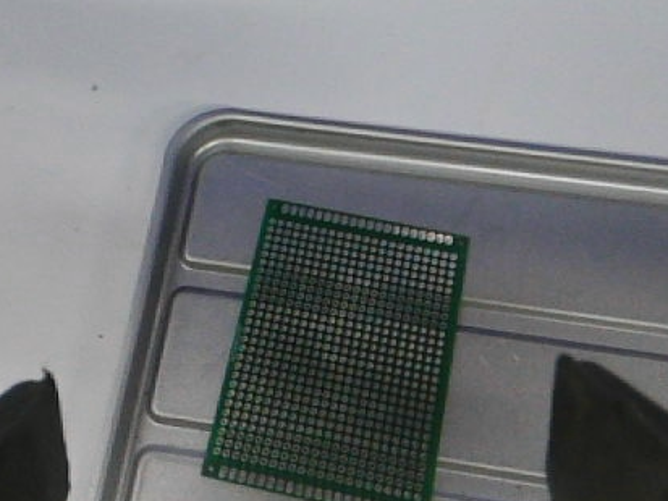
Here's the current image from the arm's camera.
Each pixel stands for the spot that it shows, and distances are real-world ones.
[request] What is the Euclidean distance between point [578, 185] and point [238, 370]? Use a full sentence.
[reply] From point [578, 185] to point [238, 370] it is 11.4 cm.
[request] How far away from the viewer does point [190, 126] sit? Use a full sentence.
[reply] From the viewpoint of this photo, point [190, 126] is 23.7 cm away.
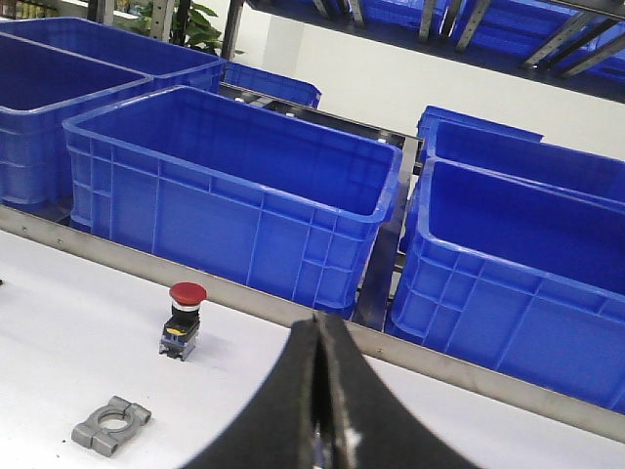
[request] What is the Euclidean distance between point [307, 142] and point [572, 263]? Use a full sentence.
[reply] From point [307, 142] to point [572, 263] it is 50.4 cm.
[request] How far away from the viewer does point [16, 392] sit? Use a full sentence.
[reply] From the viewpoint of this photo, point [16, 392] is 43.2 cm away.
